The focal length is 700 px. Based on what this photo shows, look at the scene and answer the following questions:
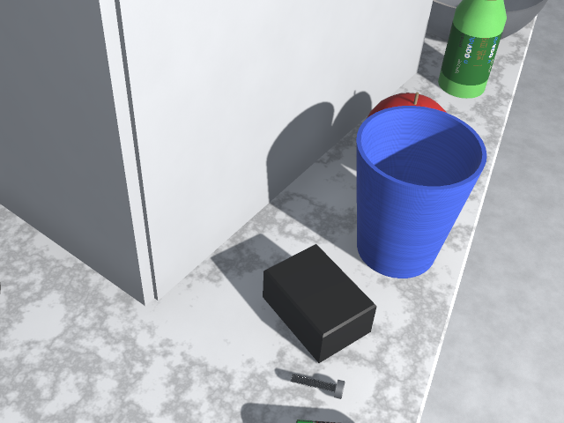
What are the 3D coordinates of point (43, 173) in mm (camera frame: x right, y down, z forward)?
(-158, -25, 462)

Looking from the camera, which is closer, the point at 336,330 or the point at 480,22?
the point at 336,330

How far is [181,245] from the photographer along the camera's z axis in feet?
1.56

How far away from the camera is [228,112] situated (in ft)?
1.47

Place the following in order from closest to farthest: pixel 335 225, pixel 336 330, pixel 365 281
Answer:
pixel 336 330 < pixel 365 281 < pixel 335 225

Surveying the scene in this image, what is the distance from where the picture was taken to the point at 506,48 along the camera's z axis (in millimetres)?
739

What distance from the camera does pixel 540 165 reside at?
1849 mm

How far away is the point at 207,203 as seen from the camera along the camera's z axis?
0.48 meters

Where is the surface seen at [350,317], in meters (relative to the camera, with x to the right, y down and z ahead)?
(0.043, 0.068, 0.444)

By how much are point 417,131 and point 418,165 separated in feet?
0.09

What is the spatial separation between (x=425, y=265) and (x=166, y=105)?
226mm

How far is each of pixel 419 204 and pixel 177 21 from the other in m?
0.19

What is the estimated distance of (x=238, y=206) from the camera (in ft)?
1.70

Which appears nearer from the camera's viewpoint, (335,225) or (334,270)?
(334,270)

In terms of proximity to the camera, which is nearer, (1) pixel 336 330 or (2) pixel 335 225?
(1) pixel 336 330

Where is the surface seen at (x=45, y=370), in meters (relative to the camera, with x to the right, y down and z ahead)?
(-0.150, 0.101, 0.443)

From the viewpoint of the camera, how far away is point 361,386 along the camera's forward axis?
0.45 m

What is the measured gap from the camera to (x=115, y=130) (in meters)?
0.37

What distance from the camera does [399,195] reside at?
1.442 ft

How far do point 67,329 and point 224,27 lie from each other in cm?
22.4

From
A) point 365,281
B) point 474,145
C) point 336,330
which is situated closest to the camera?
point 336,330

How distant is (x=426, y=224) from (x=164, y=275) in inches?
7.08

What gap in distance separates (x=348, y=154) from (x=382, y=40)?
0.10 meters
